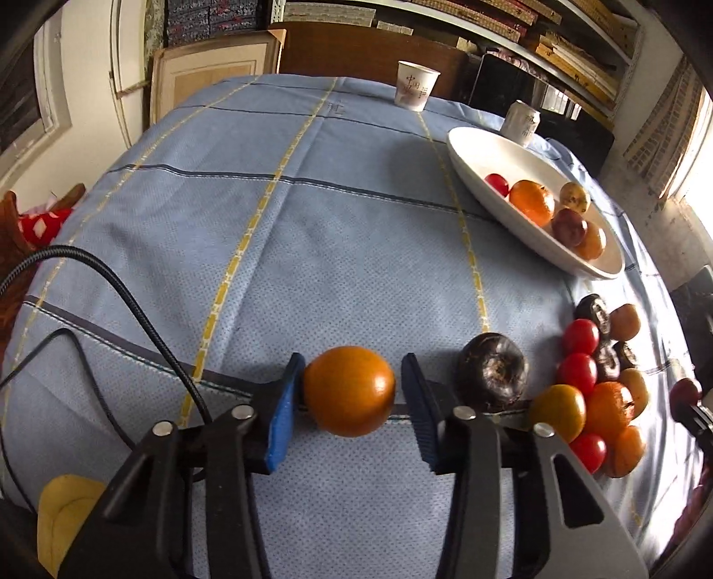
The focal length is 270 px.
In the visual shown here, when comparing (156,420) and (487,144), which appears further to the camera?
(487,144)

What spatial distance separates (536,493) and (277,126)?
1.166 feet

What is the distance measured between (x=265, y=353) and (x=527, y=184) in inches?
9.60

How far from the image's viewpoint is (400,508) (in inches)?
3.65

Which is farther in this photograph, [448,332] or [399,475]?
[448,332]

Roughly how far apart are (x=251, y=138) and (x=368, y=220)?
167 millimetres

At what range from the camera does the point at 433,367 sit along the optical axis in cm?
13.7

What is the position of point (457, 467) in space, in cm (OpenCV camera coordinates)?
(3.1, 5.2, 6.5)

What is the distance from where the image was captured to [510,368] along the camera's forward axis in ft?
0.395

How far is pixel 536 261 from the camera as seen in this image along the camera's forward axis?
0.671 ft

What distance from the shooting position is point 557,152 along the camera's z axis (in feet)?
1.562

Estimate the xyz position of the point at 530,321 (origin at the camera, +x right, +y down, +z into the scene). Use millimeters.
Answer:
(127, 20, 166)

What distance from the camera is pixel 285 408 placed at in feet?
0.283

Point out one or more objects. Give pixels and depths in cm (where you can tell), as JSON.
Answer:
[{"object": "small orange fruit", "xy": [349, 391], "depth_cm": 9.3}, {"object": "black cable", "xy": [124, 291]}, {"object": "drink can", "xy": [520, 121], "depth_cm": 36.9}, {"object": "white oval bowl", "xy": [472, 164]}, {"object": "paper cup", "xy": [414, 86], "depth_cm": 34.8}]

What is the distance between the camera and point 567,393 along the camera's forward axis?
10.4 centimetres

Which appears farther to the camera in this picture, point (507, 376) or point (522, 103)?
point (522, 103)

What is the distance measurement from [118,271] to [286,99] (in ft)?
1.141

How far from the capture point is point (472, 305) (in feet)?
0.541
